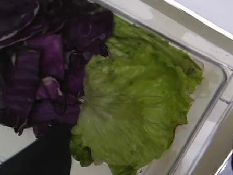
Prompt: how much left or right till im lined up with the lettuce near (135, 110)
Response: left 1.1 cm

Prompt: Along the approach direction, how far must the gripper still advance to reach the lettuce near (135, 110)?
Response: roughly 6.2 cm

